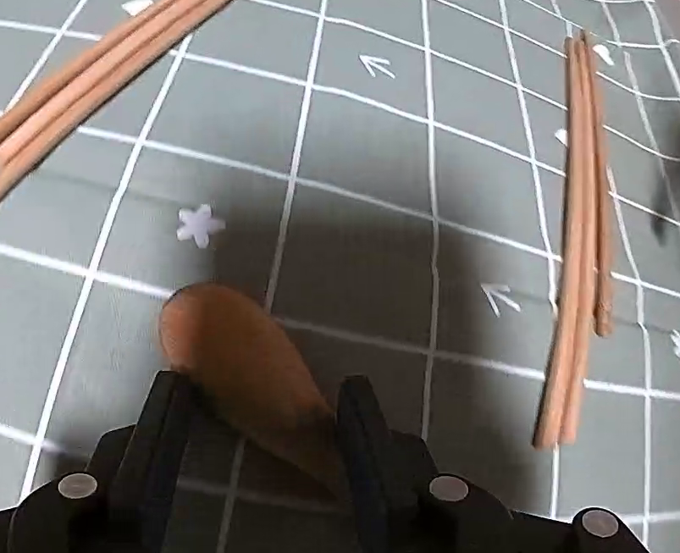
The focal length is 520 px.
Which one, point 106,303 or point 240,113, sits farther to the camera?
point 240,113

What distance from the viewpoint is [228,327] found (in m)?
0.121

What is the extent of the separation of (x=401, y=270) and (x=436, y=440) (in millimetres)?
53

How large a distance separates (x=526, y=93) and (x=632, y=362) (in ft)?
0.431

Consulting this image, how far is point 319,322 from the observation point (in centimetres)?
14.6

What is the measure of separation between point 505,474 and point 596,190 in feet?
0.434

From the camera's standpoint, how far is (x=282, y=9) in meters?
0.202

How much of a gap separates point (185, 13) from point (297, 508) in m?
0.178

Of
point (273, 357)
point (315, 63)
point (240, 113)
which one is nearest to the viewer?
point (273, 357)

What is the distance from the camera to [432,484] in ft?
0.264

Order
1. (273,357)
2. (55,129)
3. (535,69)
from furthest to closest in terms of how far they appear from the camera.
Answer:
(535,69) > (55,129) > (273,357)

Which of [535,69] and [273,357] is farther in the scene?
[535,69]

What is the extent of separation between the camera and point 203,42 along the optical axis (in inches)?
7.09

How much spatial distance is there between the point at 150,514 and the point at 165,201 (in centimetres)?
9.8

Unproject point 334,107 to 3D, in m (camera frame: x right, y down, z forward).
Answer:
(-0.001, -0.061, 0.184)

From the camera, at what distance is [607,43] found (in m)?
0.286

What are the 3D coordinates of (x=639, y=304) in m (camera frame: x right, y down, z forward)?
(0.126, 0.013, 0.192)

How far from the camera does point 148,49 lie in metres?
0.167

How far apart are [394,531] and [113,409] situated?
3.11 inches

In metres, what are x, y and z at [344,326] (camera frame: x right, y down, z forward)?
(0.001, 0.014, 0.148)

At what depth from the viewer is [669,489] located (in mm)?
161

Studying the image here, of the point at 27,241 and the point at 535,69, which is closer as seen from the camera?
the point at 27,241

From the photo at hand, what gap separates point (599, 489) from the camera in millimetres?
152
